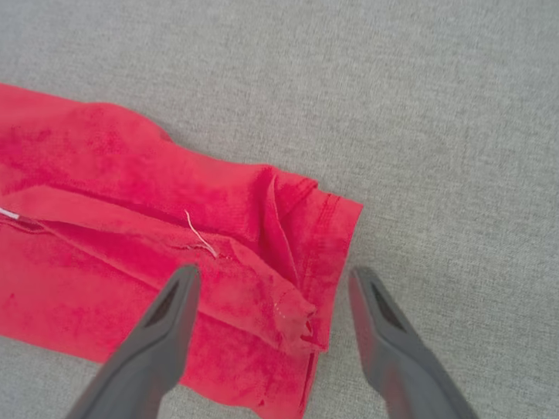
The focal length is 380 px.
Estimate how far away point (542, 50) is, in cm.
22.4
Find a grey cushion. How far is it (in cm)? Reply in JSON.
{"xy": [503, 85], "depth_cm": 21.9}
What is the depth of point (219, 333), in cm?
18.9
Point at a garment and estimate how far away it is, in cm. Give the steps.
Position in the image: (2, 204)
Edge pixels: (20, 338), (93, 103)
Size in pixels = √((93 - 20)² + (338 - 103)²) = 246 px
Actual size ≈ 14.3 cm
Distance from the camera = focal length × actual size / size in pixels = 380 × 14.3 / 246 = 22.1 cm
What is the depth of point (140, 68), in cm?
25.1
